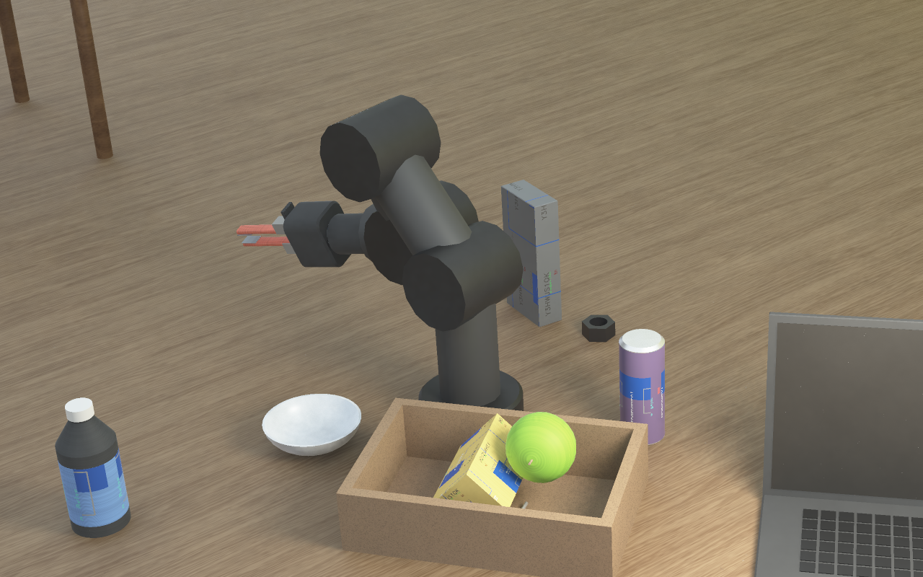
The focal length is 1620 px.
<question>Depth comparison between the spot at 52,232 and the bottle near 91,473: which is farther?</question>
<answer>The spot at 52,232</answer>
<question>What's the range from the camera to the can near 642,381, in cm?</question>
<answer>Approx. 187 cm</answer>
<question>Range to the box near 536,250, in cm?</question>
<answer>Approx. 213 cm</answer>
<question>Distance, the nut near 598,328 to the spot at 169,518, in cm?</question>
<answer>Approx. 63 cm</answer>
